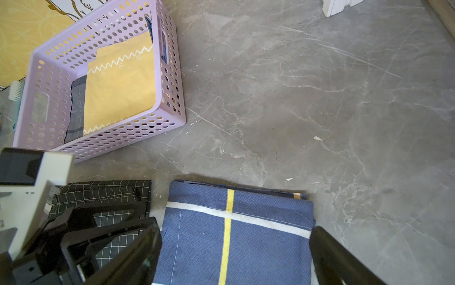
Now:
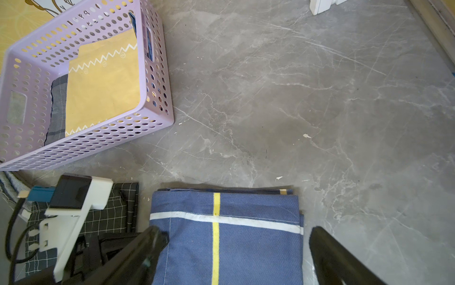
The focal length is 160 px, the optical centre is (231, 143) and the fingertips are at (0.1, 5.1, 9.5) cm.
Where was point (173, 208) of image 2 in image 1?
[185, 199]
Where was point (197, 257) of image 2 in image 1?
[207, 250]
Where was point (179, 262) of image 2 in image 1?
[188, 252]
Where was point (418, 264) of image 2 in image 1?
[433, 271]
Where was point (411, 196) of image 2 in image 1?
[426, 202]
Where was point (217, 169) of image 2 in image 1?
[227, 169]
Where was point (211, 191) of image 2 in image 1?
[225, 188]
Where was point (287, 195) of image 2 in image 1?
[301, 200]
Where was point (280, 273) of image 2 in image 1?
[290, 276]
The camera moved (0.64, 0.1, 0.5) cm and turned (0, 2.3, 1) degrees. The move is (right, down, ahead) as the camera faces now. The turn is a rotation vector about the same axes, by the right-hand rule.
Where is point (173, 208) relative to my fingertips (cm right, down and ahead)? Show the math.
In image 1: (185, 199)
Lens distortion: small
Corrected for the turn = (185, 199) rotated by (0, -2.3, -1) degrees = (179, 201)
Parallax in y = 201 - 208 = -7 px, too small to triangulate
Depth by eye ≈ 24.3 cm
Right of the camera ≈ -8.9 cm
Down from the camera ≈ 9.2 cm
From the fingertips = (right, down, depth) - fingertips = (-8.9, 9.2, 24.3) - (0.1, 5.1, 9.5) = (-9.0, 4.1, 14.8) cm
If I closed now, would that point be between the fingertips? no
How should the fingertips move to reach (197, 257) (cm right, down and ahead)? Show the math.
In image 1: (207, 250)
Lens distortion: small
Corrected for the turn = (207, 250) rotated by (0, -2.3, -1) degrees = (202, 251)
Parallax in y = 251 - 257 = -6 px, too small to triangulate
Depth by eye ≈ 22.6 cm
Right of the camera ≈ -4.9 cm
Down from the camera ≈ 15.0 cm
From the fingertips = (right, down, depth) - fingertips = (-4.9, 15.0, 22.6) - (0.1, 5.1, 9.5) = (-5.0, 9.9, 13.1) cm
If I closed now, would that point be between the fingertips? no
